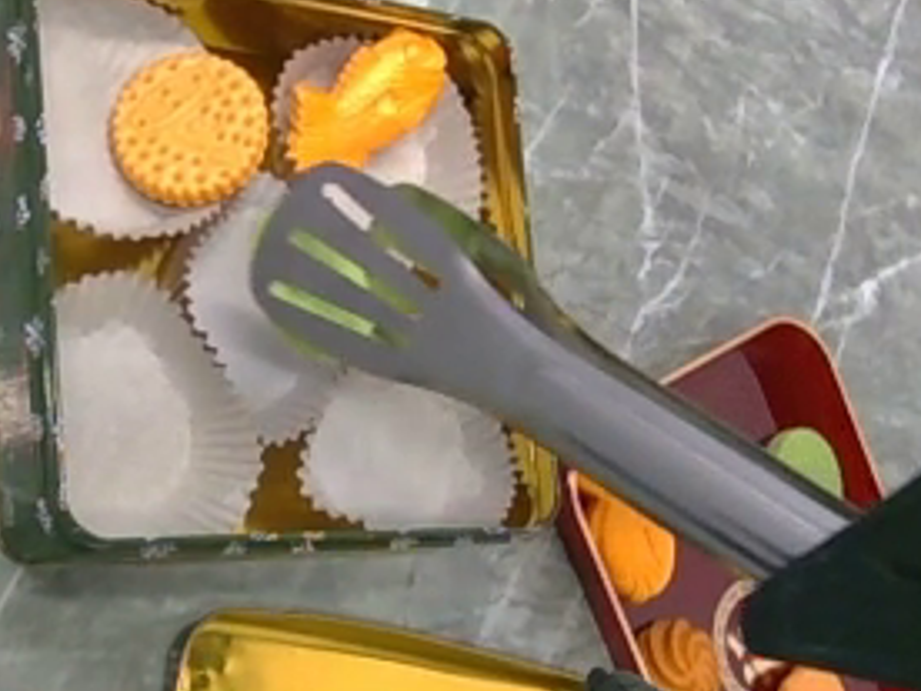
Input: I'm wondering whether the round orange cookie is less wide than 9 cm. Return JSON.
Output: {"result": true}
Input: From the gold-rimmed tin at (1, 228), how far is the round orange cookie at (188, 125) in cm? No need to be exact. Return JSON.
Output: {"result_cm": 7}
